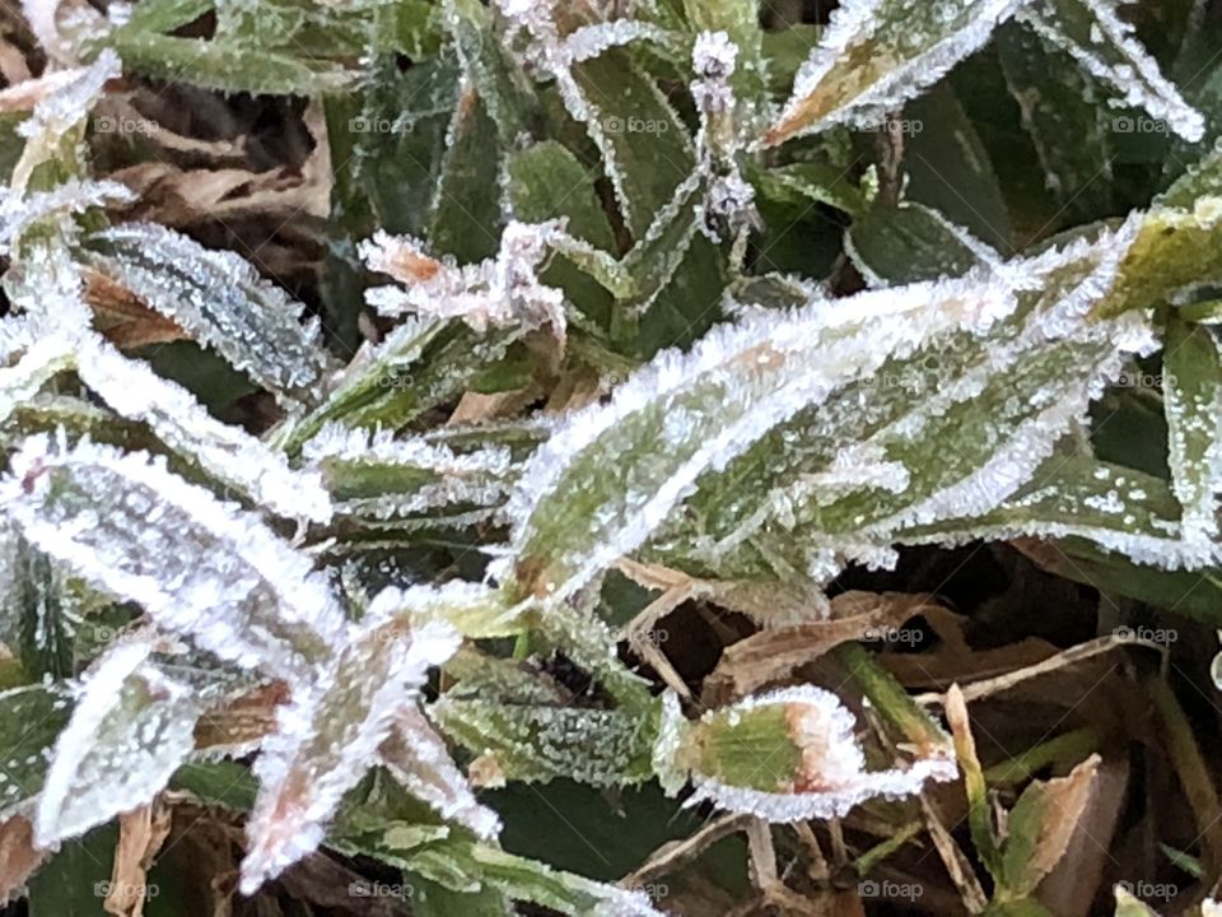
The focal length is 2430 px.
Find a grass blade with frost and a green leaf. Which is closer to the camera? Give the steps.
Grass blade with frost: pixel (116, 743), depth ≈ 12.9 cm
Green leaf: pixel (217, 305), depth ≈ 15.5 cm
Depths: 12.9 < 15.5
Closer to the camera: grass blade with frost
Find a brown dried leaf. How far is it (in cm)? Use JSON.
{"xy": [806, 641], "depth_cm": 14.6}
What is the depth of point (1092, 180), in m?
0.155
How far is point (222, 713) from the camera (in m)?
0.138
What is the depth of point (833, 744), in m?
0.130
